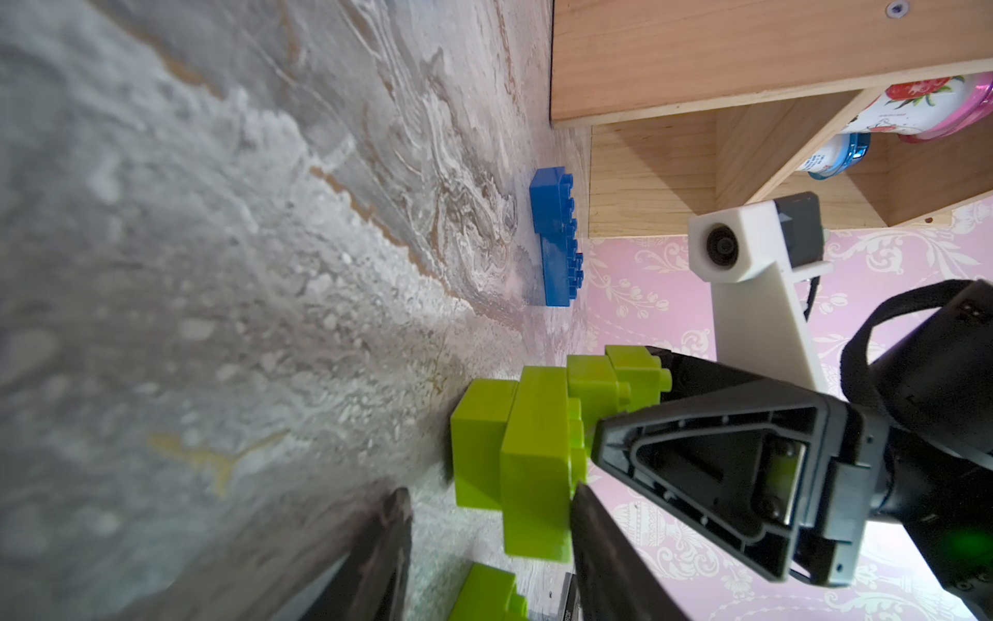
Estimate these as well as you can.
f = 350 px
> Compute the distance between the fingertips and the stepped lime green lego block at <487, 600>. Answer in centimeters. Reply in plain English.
About 6.9 cm from the stepped lime green lego block at <487, 600>.
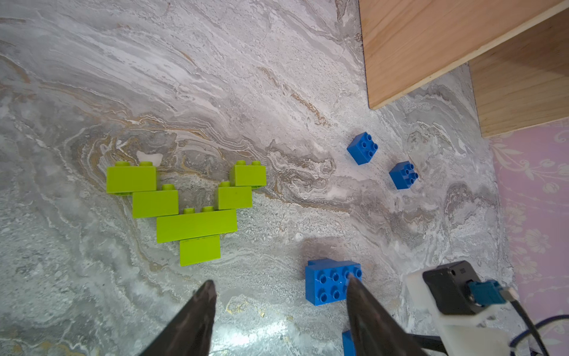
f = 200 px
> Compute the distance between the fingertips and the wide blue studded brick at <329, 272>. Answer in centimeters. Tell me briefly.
About 13.4 cm from the wide blue studded brick at <329, 272>.
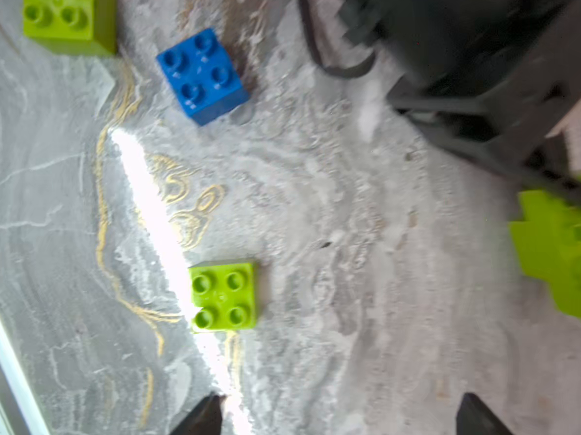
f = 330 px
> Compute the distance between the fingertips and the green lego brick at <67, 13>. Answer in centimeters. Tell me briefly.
About 20.4 cm from the green lego brick at <67, 13>.
